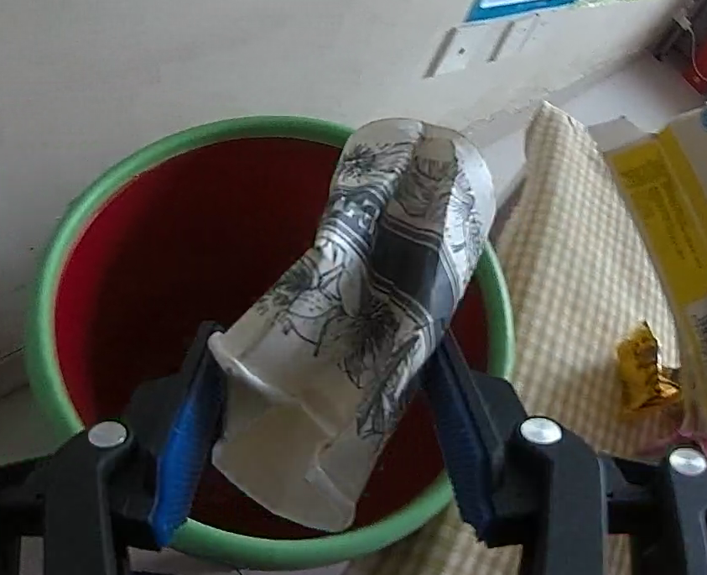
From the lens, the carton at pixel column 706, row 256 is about 0.157 metres away.
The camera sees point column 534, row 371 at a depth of 0.302 metres.
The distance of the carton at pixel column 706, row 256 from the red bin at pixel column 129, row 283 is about 0.324 metres.
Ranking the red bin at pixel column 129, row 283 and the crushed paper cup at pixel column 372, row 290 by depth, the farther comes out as the red bin.
